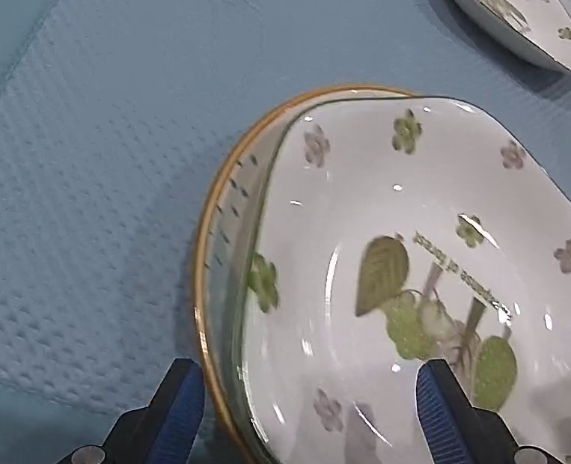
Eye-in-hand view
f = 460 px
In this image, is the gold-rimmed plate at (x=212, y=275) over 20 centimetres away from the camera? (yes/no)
no
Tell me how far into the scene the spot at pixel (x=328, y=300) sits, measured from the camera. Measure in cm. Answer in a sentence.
In camera coordinates, the spot at pixel (x=328, y=300) has a depth of 14 centimetres.
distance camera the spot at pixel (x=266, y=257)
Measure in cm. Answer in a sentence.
In this image, the depth of the spot at pixel (x=266, y=257) is roughly 13 centimetres.
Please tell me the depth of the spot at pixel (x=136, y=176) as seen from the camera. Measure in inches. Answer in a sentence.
The spot at pixel (x=136, y=176) lies at roughly 7 inches from the camera.
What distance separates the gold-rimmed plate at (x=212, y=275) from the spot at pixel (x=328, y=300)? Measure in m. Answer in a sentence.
The distance separating the gold-rimmed plate at (x=212, y=275) and the spot at pixel (x=328, y=300) is roughly 0.04 metres.
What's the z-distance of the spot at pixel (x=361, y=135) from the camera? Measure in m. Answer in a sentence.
Measured from the camera, the spot at pixel (x=361, y=135) is 0.16 metres away.
